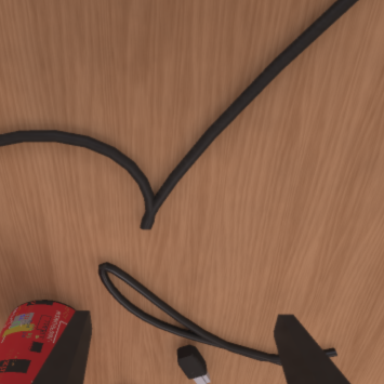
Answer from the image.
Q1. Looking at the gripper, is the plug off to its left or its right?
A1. right

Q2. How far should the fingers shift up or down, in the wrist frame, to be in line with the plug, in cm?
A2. 14.5 centimeters down

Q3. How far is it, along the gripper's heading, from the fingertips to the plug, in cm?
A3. 7.7 centimeters

